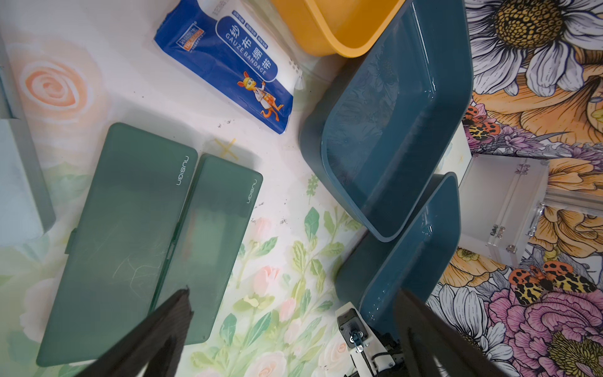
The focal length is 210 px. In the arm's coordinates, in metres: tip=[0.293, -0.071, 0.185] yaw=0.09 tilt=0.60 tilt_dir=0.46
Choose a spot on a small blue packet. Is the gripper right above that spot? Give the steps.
Small blue packet: at (228, 62)
Where the gripper would land: (216, 201)
Gap right in the image ≈ 0.024 m
Gap up in the image ≈ 0.124 m
Image right, in the arm's axes = (cos(yaw), sin(yaw)) = (cos(0.09), sin(0.09)) = (0.996, 0.090)
Image up, in the arm's axes = (-sin(yaw), cos(yaw)) = (-0.090, 0.996)
Move = gap right × image right + gap up × image up = 0.024 × (0.996, 0.090) + 0.124 × (-0.090, 0.996) = (0.013, 0.126) m
Goal = tip + move = (0.293, -0.071) + (0.013, 0.126) = (0.306, 0.055) m
Distance to move = √(0.013² + 0.126²) = 0.127 m
Lined up (within 0.02 m)? 0.127 ≥ 0.02, so no
